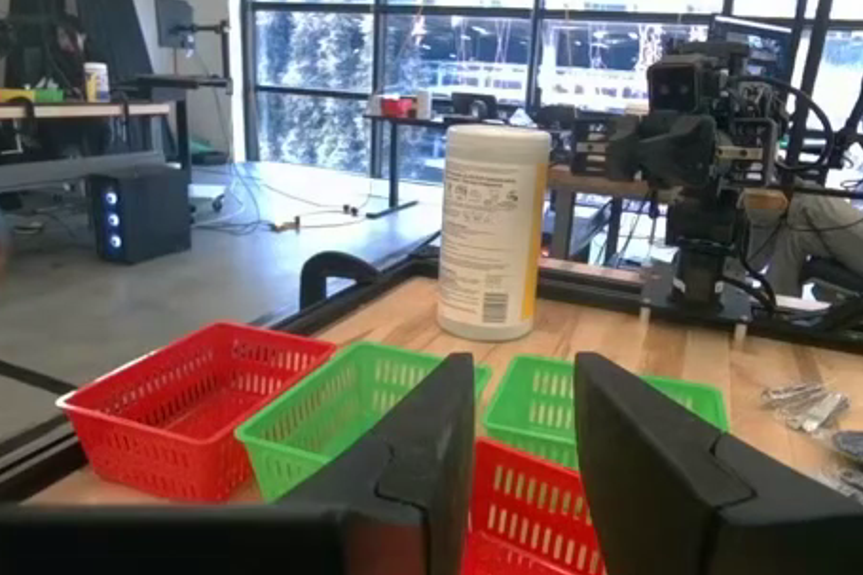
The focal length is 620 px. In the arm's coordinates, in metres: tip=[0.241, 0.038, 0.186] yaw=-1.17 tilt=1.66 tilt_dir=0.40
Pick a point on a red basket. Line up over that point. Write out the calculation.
Red basket: at (171, 410)
Going straight down, the gripper lands: below the picture
Error right in the picture ≈ -0.221 m
Error up in the picture ≈ 0.302 m
Picture right, in the arm's axes = (cos(yaw), sin(yaw)) = (cos(-1.17), sin(-1.17)) = (0.390, -0.921)
Picture up, in the arm's axes = (-sin(yaw), cos(yaw)) = (0.921, 0.390)
Move = error right × picture right + error up × picture up = -0.221 × (0.390, -0.921) + 0.302 × (0.921, 0.390) = (0.192, 0.321) m
Goal = tip + move = (0.241, 0.038) + (0.192, 0.321) = (0.433, 0.359) m
Distance to move = √(0.192² + 0.321²) = 0.374 m
Already lined up (within 0.02 m)? 0.374 ≥ 0.02, so no
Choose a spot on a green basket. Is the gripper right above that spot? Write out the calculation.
Green basket: at (302, 431)
Going straight down, the gripper lands: below the picture
Error right in the picture ≈ -0.115 m
Error up in the picture ≈ 0.268 m
Picture right, in the arm's axes = (cos(yaw), sin(yaw)) = (cos(-1.17), sin(-1.17)) = (0.390, -0.921)
Picture up, in the arm's axes = (-sin(yaw), cos(yaw)) = (0.921, 0.390)
Move = error right × picture right + error up × picture up = -0.115 × (0.390, -0.921) + 0.268 × (0.921, 0.390) = (0.202, 0.210) m
Goal = tip + move = (0.241, 0.038) + (0.202, 0.210) = (0.443, 0.248) m
Distance to move = √(0.202² + 0.210²) = 0.291 m
Lined up (within 0.02 m)? 0.291 ≥ 0.02, so no
